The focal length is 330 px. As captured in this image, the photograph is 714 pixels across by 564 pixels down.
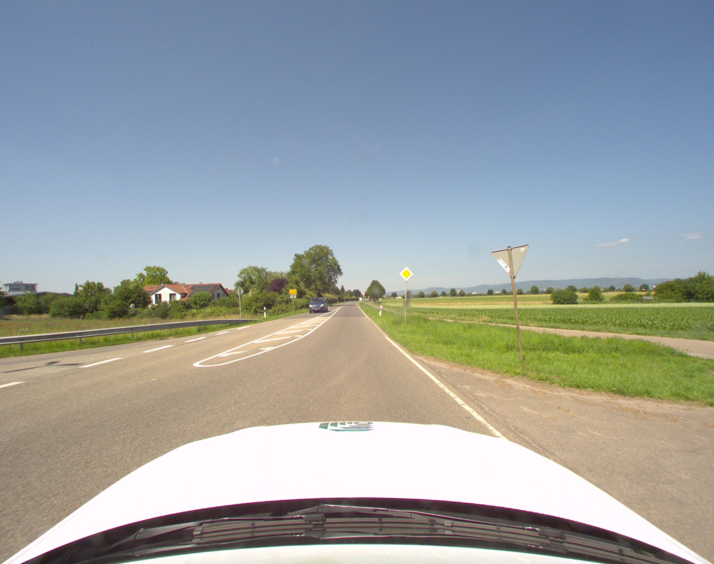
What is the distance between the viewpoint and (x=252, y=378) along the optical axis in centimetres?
638

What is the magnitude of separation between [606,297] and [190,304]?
8607cm

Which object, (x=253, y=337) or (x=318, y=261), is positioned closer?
(x=253, y=337)

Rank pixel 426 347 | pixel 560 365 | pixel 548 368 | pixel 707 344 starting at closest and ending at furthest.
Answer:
1. pixel 548 368
2. pixel 560 365
3. pixel 426 347
4. pixel 707 344

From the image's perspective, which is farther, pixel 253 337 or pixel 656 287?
pixel 656 287

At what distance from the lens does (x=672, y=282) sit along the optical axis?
228 ft

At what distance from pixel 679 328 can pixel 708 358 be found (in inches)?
316

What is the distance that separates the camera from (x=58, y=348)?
514 inches

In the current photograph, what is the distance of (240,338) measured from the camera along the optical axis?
1420 centimetres

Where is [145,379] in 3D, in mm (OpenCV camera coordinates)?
(-4392, 1981, 6559)

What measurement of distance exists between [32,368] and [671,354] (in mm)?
18389

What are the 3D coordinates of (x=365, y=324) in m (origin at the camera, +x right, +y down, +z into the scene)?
(0.43, 2.55, 19.82)

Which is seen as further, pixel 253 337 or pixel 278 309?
pixel 278 309

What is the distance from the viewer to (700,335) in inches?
555

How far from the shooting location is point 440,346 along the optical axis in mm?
10147

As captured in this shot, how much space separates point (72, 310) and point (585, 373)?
74794 mm

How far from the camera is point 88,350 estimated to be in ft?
41.6

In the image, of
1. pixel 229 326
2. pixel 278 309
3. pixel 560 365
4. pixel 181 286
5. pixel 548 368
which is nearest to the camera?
pixel 548 368

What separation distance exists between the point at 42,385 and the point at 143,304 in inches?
2435

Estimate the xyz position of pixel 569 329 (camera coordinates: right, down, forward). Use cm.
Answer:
(1178, 266, 1903)

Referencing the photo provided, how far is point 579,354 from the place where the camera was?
10194mm

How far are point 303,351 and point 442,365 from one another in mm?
4040

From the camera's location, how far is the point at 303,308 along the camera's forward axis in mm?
50476
